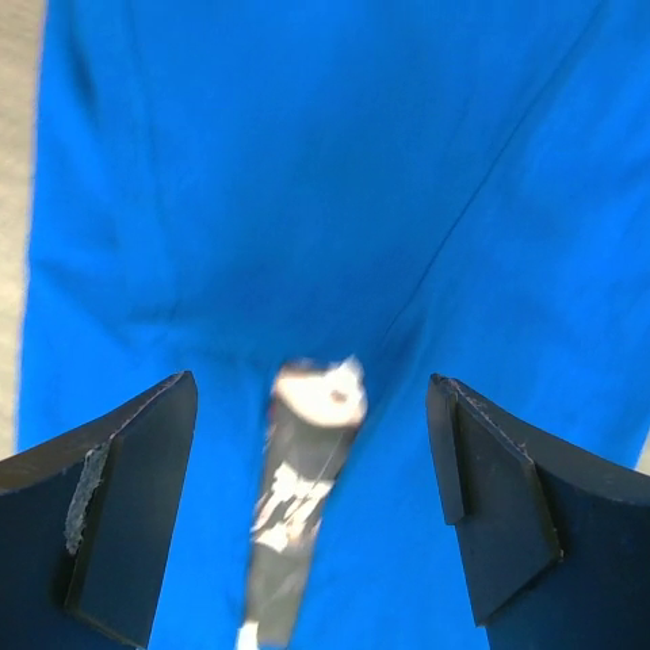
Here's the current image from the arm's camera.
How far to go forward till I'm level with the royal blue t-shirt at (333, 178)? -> 8.0 centimetres
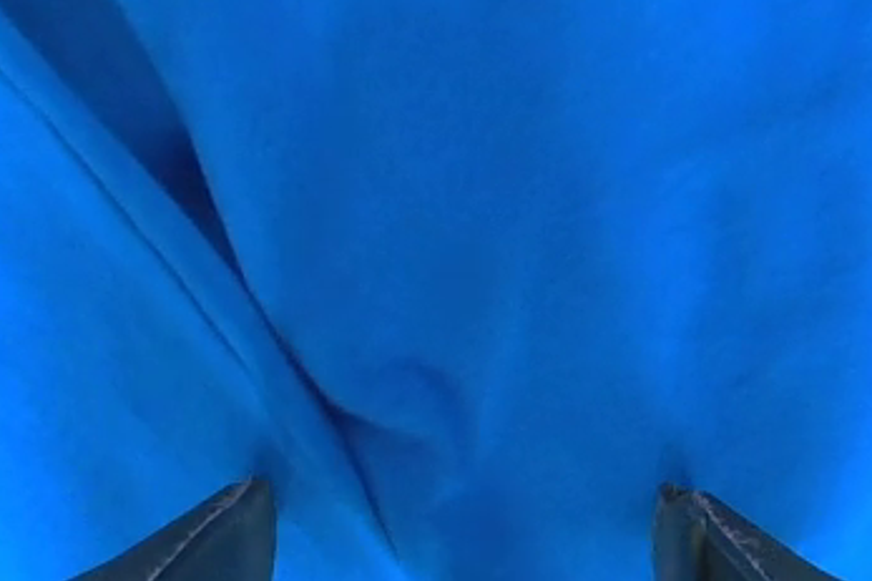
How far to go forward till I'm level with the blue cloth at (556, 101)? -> 3.4 centimetres
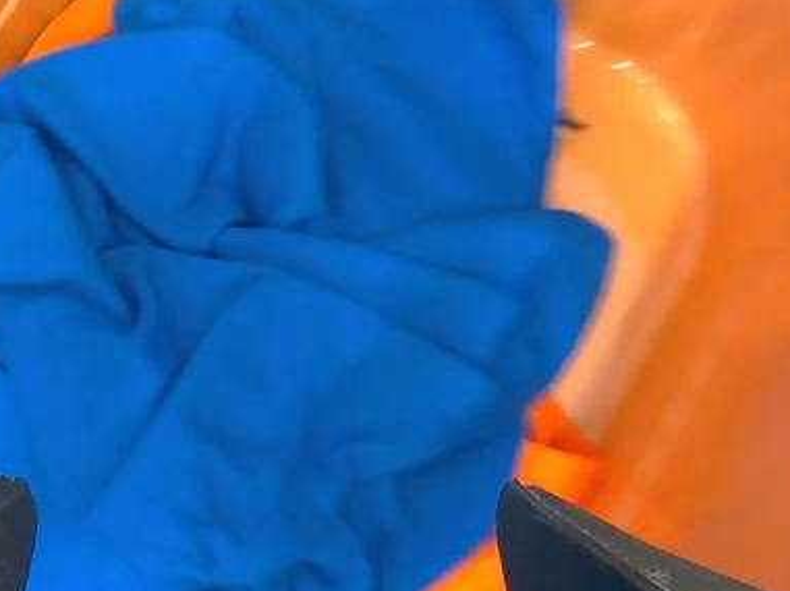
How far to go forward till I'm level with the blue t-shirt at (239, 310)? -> 8.8 centimetres
